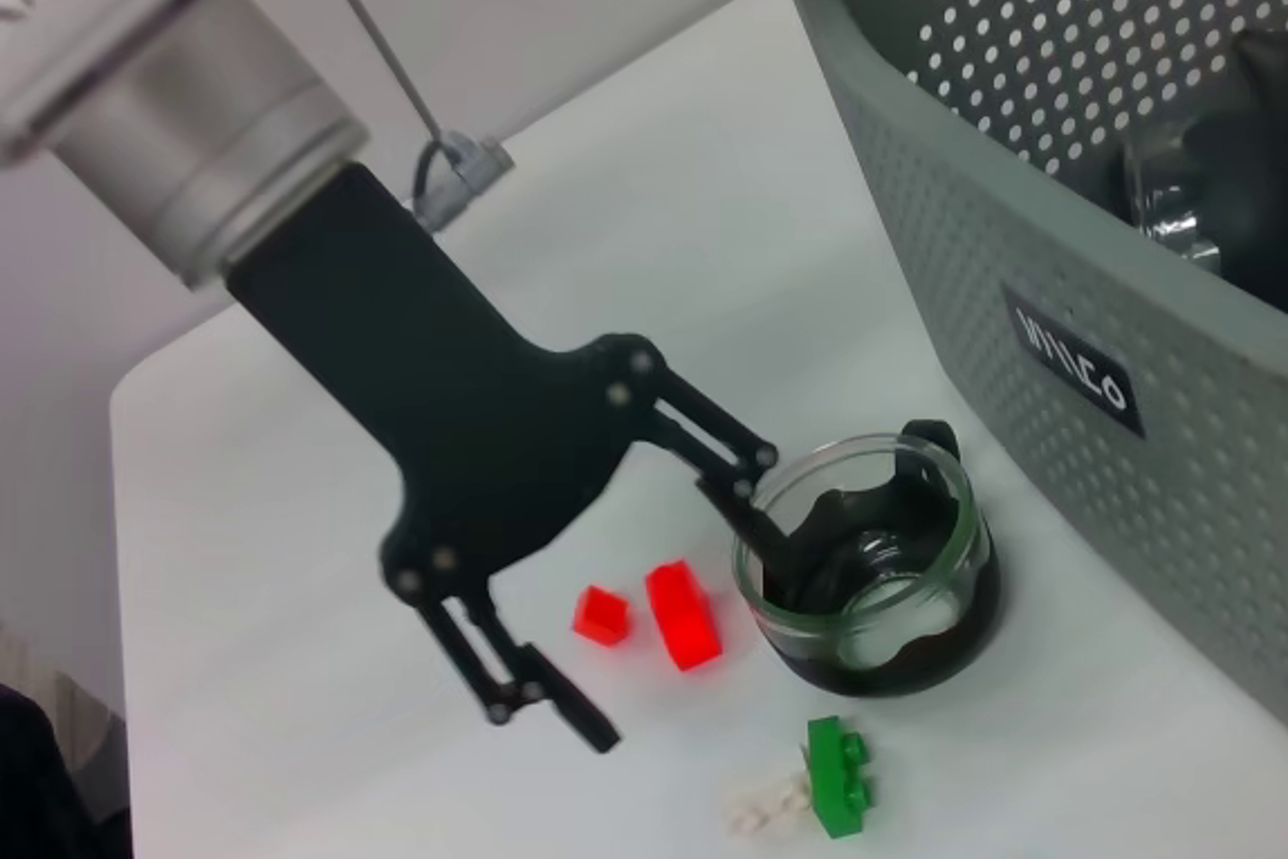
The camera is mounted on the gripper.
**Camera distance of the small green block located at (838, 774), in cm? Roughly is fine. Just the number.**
38

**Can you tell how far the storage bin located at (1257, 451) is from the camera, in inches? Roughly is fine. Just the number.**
10

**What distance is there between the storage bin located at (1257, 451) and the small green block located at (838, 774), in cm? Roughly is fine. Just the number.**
16

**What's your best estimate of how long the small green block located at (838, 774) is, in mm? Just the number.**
34

